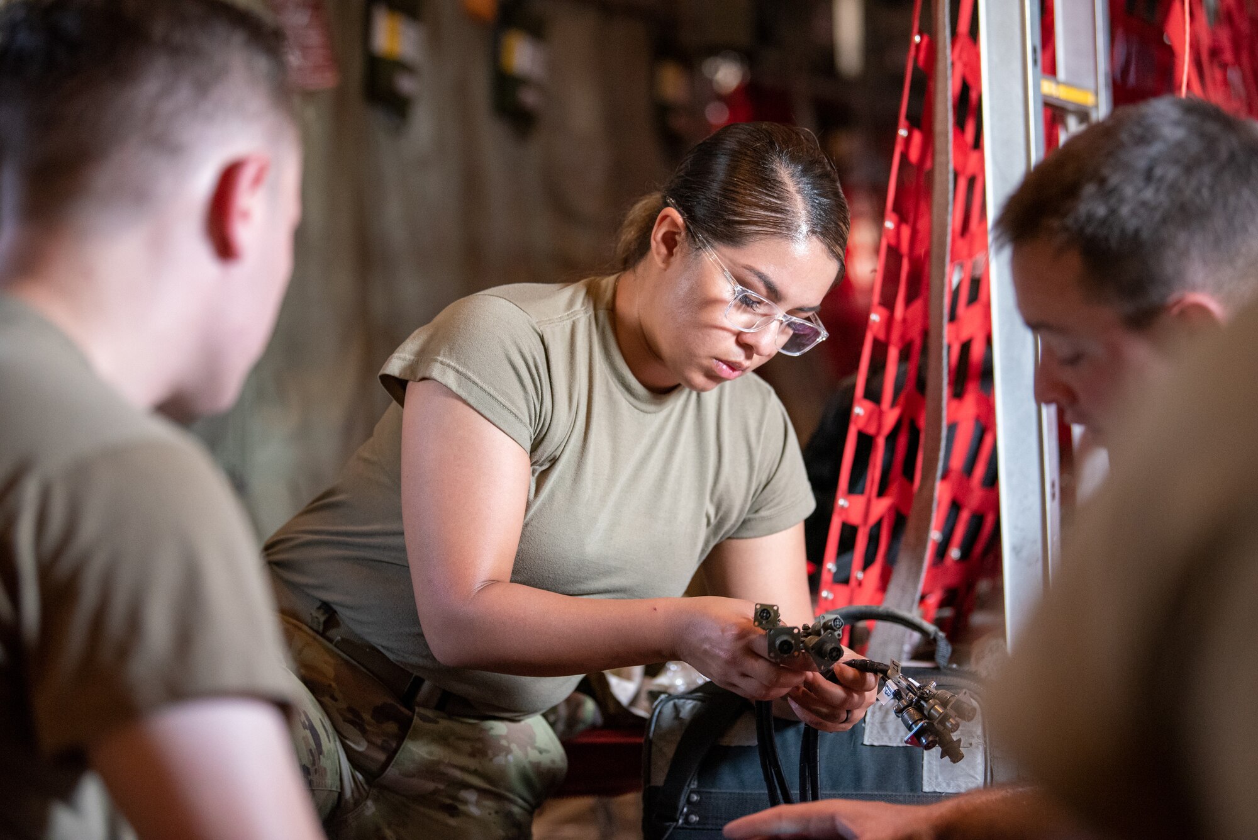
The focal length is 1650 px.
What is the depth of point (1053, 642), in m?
0.838
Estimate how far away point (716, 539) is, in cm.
152.4
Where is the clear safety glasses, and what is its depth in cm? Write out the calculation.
Position in the image: (761, 308)
Endpoints: (668, 202), (809, 350)
Size in pixels = √((809 - 668)² + (350 - 202)²) = 204 px
Physical size ≈ 17.4 cm
Depth = focal length · physical size / size in pixels = 1650 · 17.4 / 204 = 140.7 cm
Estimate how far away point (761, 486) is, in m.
1.523
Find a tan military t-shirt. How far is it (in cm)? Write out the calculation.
Position in the image: (582, 473)
Endpoints: (269, 560), (779, 409)
Size in pixels = √((779 - 269)² + (560 - 409)²) = 532 px
Physical size ≈ 46.0 cm
Depth = focal length · physical size / size in pixels = 1650 · 46.0 / 532 = 142.7 cm
